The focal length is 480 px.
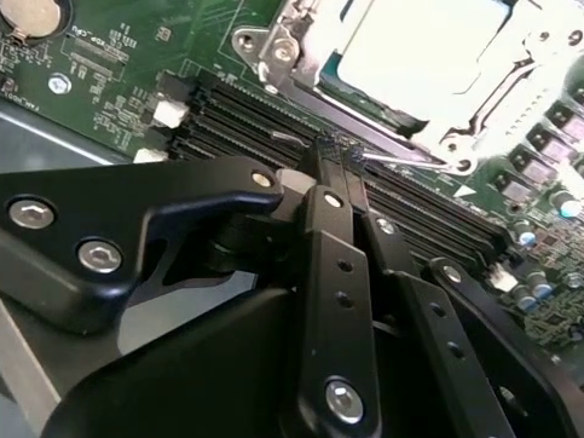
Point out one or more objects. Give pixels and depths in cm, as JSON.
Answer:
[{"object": "silver cpu cover", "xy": [295, 28], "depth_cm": 15.2}, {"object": "thin silver locking lever", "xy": [395, 161], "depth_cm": 18.4}, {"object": "coin battery", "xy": [30, 4], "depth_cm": 14.8}]

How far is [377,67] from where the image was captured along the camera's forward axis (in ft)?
0.509

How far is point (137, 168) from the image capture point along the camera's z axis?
95mm

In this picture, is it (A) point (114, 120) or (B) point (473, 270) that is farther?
(B) point (473, 270)

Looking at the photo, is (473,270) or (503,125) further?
(473,270)

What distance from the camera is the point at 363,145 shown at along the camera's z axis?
0.180 meters

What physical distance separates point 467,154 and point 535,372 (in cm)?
10.3

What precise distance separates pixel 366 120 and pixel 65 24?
0.107m

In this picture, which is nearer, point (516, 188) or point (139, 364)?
point (139, 364)

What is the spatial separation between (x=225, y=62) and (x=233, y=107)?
1.6cm

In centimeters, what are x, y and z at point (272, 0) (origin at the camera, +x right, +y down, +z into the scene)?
(-0.6, -7.0, 15.2)

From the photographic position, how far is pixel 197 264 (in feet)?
0.353

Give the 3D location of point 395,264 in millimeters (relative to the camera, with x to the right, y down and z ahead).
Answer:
(24, 10, 109)

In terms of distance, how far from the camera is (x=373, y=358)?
74 millimetres

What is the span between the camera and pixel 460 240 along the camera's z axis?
0.664ft

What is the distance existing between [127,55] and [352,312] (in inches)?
5.05

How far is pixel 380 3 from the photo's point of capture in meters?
0.144

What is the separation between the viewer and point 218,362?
0.069 meters
